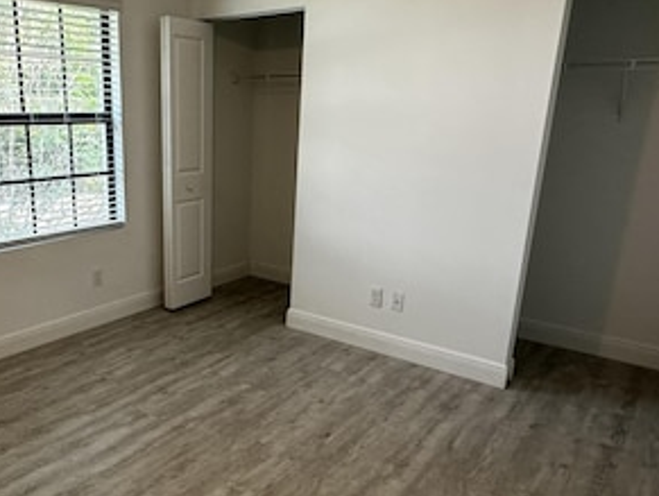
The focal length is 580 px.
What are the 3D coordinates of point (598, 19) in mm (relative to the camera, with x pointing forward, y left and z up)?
(3833, -1453, 1291)

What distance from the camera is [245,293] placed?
194 inches

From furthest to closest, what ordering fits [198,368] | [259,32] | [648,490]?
[259,32]
[198,368]
[648,490]

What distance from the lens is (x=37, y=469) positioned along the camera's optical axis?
226cm

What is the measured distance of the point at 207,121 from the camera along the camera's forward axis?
4.32 metres

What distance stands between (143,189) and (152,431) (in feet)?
6.56

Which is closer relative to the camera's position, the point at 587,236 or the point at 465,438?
the point at 465,438

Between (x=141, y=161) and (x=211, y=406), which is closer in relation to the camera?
(x=211, y=406)

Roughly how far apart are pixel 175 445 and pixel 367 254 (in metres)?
1.81

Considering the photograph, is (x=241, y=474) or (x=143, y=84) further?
(x=143, y=84)

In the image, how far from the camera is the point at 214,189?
485 centimetres

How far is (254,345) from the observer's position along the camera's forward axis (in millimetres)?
3818

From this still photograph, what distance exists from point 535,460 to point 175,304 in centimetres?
263

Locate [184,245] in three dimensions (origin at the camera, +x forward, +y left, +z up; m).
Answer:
(4.34, 1.16, 0.01)

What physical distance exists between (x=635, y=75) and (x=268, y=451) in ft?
9.76

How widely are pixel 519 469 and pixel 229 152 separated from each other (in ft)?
11.0

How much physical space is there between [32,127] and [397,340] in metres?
2.63

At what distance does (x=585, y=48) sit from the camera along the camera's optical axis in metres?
3.89

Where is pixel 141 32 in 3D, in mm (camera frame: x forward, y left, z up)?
(3849, 1319, 1465)

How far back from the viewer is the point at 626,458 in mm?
2951

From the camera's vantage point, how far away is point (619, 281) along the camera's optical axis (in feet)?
13.2

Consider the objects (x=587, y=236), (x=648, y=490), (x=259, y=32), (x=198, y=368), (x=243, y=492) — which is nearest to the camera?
(x=243, y=492)

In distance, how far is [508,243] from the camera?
11.2 feet
